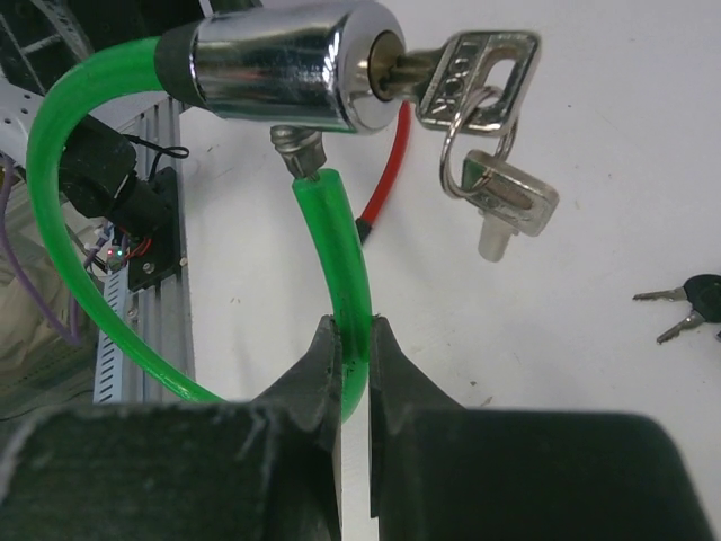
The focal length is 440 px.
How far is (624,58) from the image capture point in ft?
1.379

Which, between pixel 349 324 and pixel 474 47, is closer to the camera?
pixel 474 47

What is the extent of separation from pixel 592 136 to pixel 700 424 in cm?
24.9

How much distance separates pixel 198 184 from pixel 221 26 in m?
0.534

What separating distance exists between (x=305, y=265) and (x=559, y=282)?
0.231 m

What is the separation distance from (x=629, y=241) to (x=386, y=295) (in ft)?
0.633

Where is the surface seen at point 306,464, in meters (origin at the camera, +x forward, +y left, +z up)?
(0.051, 0.006, -0.022)

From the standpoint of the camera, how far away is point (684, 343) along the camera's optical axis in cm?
28.1

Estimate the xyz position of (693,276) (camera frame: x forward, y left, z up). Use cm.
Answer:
(29.4, -22.4, -0.2)

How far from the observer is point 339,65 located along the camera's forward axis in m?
0.073

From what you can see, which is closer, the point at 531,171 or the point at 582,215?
the point at 582,215

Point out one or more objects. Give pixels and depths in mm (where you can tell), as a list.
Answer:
- chrome lock cylinder [282, 69]: 77 mm
- key [468, 69]: 74 mm
- green cable lock [332, 225]

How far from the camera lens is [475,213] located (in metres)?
0.392

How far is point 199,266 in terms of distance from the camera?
1.619 feet

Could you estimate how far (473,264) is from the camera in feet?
1.204

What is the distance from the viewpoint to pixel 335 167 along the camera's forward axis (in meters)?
0.495

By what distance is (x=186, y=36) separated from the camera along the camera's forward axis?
9.0 centimetres
